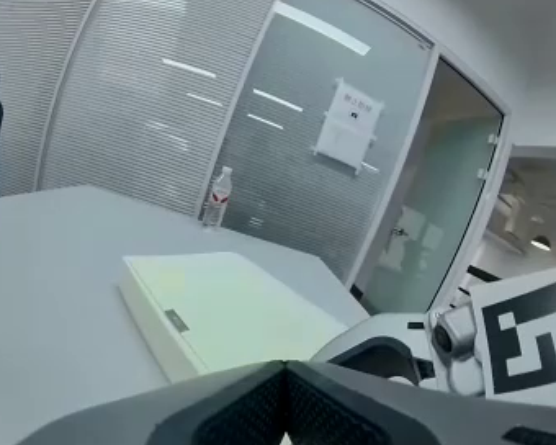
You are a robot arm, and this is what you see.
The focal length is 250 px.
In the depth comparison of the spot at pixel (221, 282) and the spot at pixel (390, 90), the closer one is the spot at pixel (221, 282).
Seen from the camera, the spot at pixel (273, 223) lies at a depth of 150 centimetres.
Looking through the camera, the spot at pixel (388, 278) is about 234 centimetres away.
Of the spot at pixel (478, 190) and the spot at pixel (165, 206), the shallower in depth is the spot at pixel (165, 206).
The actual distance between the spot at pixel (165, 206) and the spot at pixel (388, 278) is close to 213 centimetres.
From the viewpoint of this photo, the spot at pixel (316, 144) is 143 centimetres away.
